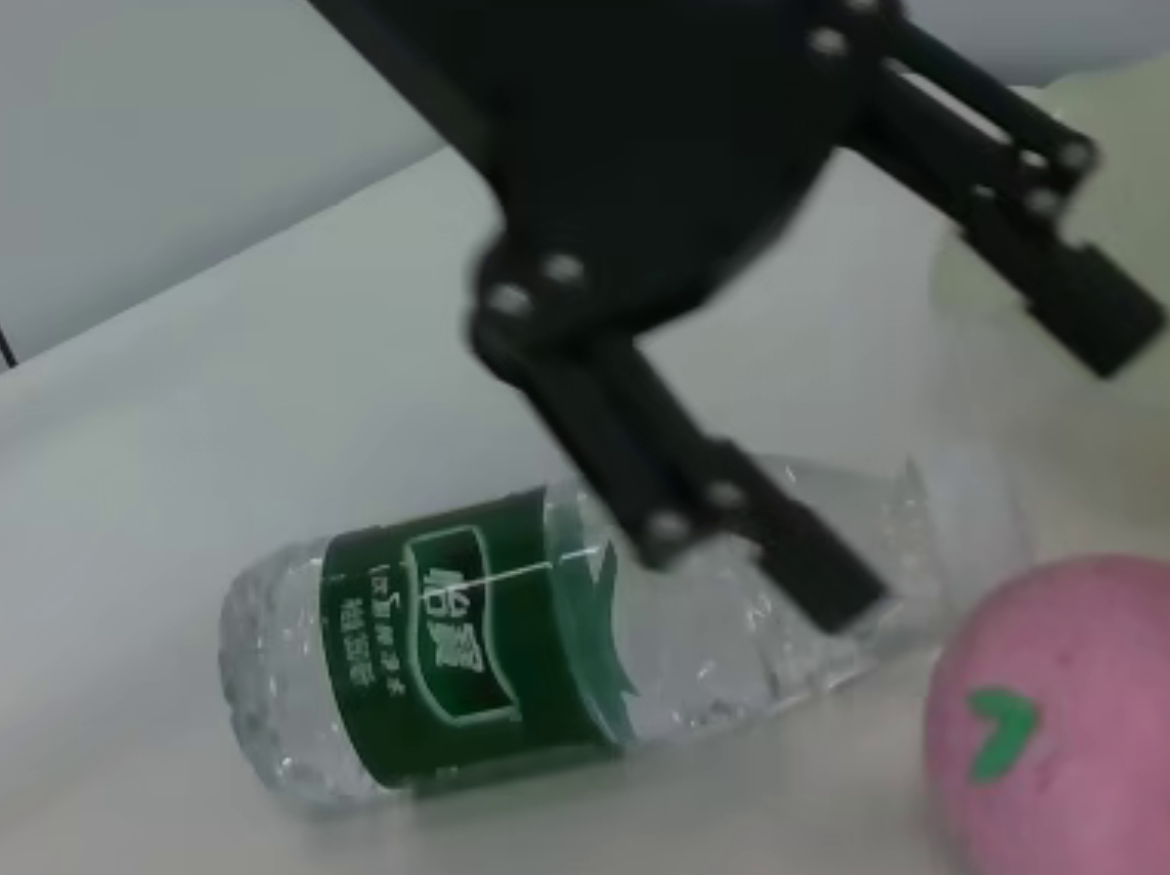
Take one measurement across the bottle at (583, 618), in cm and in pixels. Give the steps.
Physical span ≈ 16.3 cm
Edges: (224, 691), (937, 548)
Span in pixels = √((937 − 224)² + (691 − 548)²) = 727 px
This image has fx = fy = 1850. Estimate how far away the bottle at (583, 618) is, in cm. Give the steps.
Distance from the camera = focal length × physical span / span in pixels = 1850 × 16.3 / 727 = 41.5 cm
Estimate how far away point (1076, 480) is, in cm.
45.4
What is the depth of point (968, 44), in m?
0.738
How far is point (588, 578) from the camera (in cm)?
39.8
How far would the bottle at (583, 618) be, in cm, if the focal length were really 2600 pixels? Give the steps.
Distance from the camera = focal length × physical span / span in pixels = 2600 × 16.3 / 727 = 58.3 cm
